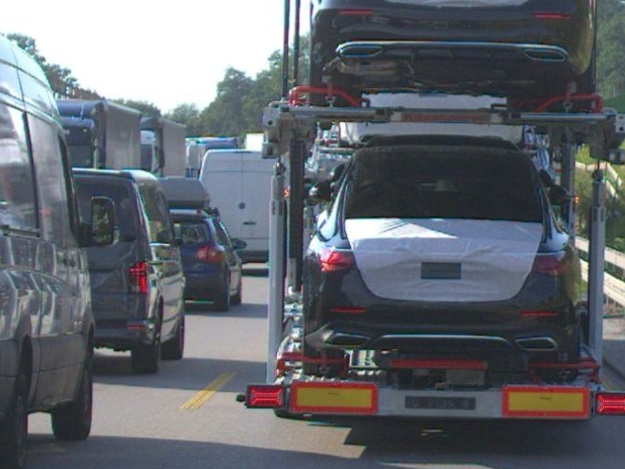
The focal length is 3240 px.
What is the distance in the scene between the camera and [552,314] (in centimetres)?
2026

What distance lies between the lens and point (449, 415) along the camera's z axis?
20.8 metres

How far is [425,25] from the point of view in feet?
67.0

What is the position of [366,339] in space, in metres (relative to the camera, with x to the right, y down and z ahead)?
(0.34, 0.67, 20.76)

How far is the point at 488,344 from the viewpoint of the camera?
67.6 ft

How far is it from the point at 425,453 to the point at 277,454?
1.09 m

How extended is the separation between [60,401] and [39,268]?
57.0 inches

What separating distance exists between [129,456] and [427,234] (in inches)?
94.5

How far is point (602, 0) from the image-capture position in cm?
2035

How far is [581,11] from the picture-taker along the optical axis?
67.1 ft

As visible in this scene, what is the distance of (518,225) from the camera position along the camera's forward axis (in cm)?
2088

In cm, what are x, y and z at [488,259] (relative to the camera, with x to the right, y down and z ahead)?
(111, 16, 2048)

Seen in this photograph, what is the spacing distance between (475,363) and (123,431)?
2.60 meters

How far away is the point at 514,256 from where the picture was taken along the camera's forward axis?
20510 mm

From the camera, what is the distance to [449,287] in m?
20.6

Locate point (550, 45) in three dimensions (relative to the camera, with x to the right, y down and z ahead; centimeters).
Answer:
(151, -119, 2050)

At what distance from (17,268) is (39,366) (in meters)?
1.40
